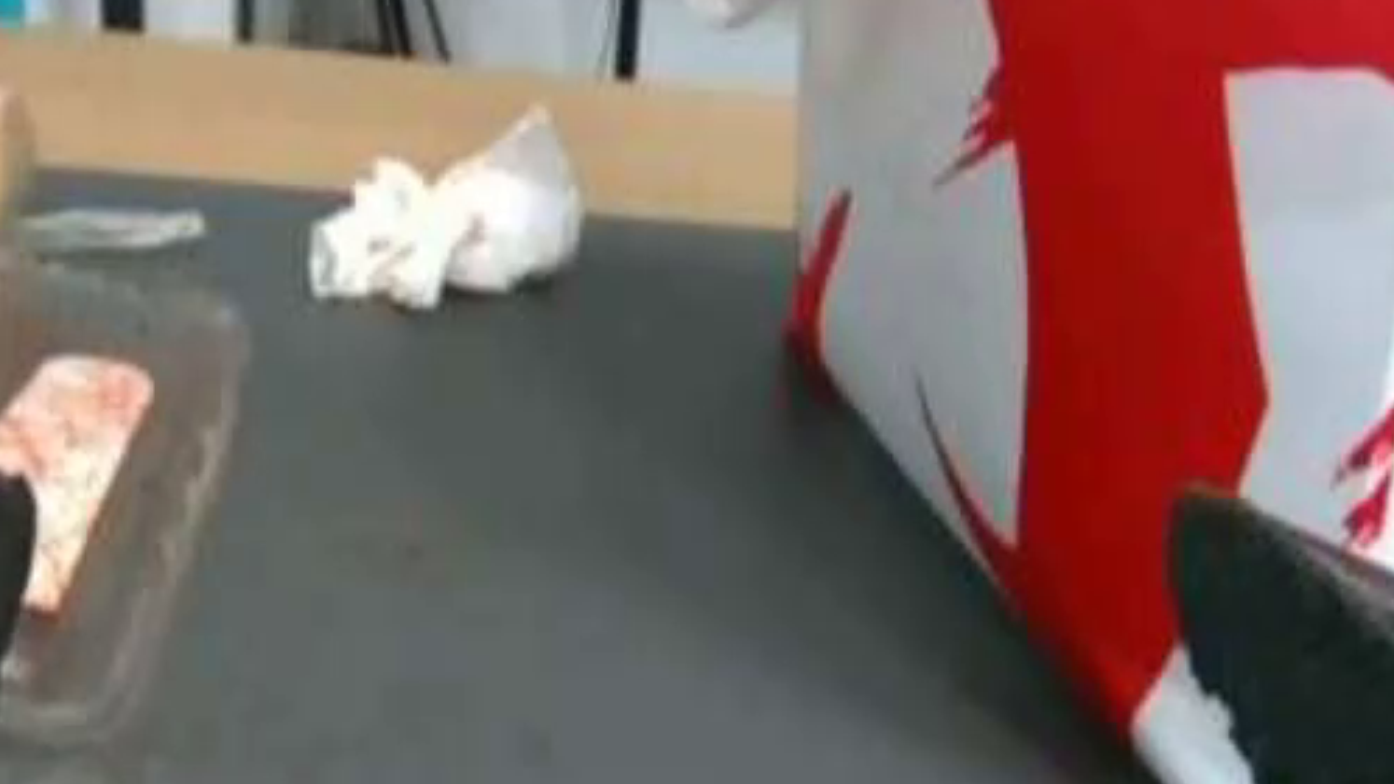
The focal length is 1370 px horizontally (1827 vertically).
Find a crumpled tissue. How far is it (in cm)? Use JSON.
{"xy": [446, 222], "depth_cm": 53.2}
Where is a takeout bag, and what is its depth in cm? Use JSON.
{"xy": [1333, 77], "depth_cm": 24.3}
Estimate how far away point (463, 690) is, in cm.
33.8
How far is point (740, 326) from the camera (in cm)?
53.7
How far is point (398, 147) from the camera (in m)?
0.708
